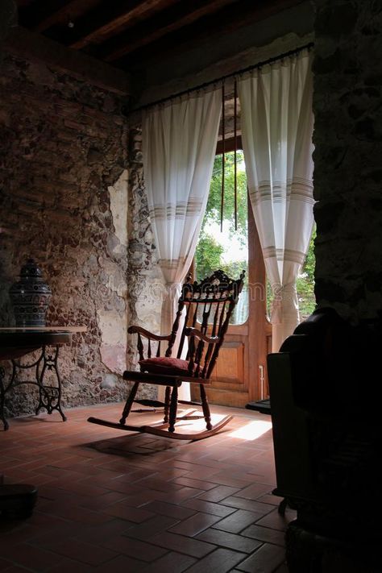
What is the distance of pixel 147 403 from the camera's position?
11.0 feet

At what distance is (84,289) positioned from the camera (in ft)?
14.7

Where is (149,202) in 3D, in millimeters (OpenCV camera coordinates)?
(-381, -769, 4660)

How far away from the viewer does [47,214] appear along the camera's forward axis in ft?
14.0

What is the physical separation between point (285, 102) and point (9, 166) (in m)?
2.20

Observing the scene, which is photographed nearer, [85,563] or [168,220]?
[85,563]

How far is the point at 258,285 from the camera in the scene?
4.33 m

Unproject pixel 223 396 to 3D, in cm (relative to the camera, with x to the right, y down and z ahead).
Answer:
(29, 97, 450)

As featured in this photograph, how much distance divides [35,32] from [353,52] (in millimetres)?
2986

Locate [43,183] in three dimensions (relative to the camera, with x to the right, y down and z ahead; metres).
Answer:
(-1.23, -0.86, 4.25)

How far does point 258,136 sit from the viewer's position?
3.88m

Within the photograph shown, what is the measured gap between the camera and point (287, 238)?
3637mm

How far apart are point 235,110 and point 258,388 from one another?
7.46 feet

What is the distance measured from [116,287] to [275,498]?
9.51 ft

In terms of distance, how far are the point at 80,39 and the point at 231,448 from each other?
11.5 feet

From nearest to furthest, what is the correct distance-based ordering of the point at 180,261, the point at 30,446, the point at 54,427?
1. the point at 30,446
2. the point at 54,427
3. the point at 180,261

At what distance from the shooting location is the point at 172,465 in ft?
8.81

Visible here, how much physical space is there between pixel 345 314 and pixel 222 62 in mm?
2874

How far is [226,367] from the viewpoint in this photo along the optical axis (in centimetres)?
448

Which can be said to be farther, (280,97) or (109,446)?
(280,97)

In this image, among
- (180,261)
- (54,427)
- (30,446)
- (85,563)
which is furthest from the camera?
(180,261)

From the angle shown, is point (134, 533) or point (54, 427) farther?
point (54, 427)

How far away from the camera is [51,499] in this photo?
2158 mm
